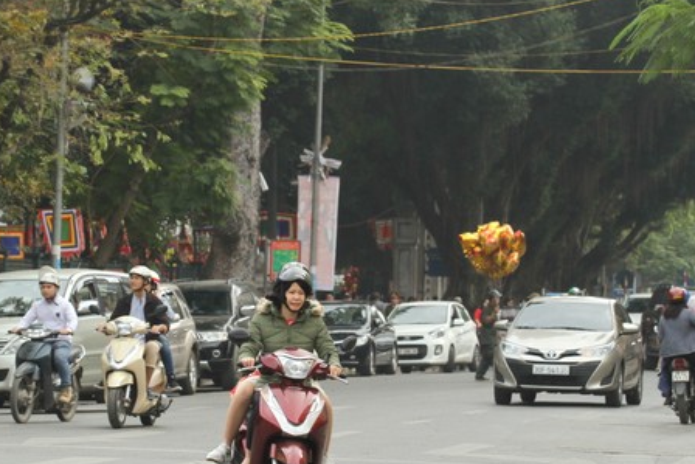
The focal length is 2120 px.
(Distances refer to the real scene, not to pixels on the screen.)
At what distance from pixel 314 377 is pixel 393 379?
29159mm

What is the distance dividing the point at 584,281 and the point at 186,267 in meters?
15.8

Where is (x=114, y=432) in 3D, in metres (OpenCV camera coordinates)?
(-2.47, 2.12, 22.39)

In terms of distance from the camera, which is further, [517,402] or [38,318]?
[517,402]

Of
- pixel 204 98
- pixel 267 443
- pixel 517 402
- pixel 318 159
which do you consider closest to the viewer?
pixel 267 443

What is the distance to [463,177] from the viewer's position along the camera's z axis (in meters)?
57.7

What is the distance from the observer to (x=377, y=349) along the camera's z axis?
45499 millimetres

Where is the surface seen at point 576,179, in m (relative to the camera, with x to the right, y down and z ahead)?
(6.54, -1.50, 60.96)

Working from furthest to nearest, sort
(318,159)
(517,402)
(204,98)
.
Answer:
1. (318,159)
2. (204,98)
3. (517,402)

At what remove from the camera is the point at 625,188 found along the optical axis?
2422 inches

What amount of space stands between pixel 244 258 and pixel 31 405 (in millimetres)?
21815

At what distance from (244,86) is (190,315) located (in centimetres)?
903

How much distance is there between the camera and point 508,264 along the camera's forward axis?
183 feet

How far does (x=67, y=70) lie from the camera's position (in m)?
35.9

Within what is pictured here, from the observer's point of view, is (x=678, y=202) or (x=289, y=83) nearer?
(x=289, y=83)

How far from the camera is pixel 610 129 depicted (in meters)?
58.4

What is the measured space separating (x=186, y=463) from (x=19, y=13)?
633 inches

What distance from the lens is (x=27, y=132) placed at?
36.9 meters

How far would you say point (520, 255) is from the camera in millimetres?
57219

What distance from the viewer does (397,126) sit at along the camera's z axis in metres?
57.6

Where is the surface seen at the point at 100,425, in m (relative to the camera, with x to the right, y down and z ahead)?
(-2.75, 2.16, 23.51)

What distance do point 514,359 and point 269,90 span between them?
2445cm

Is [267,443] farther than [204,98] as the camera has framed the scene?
No
